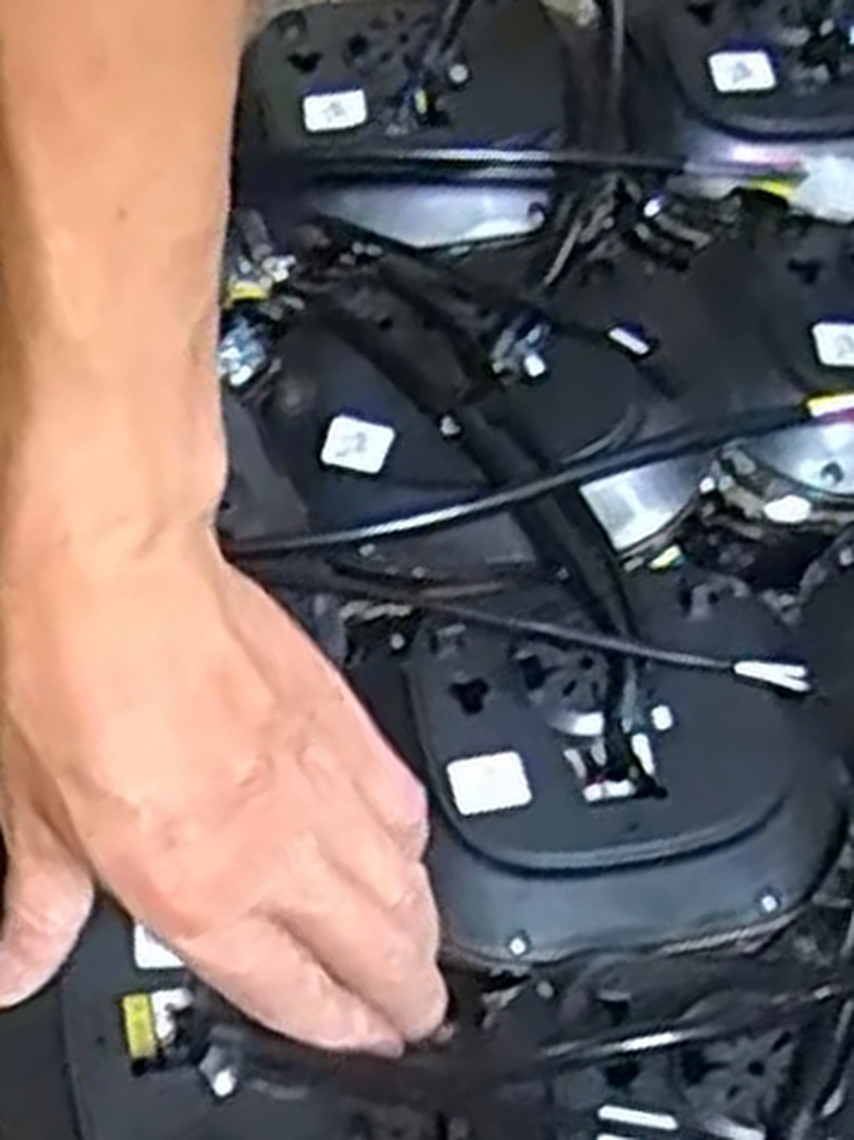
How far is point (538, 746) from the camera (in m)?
0.481
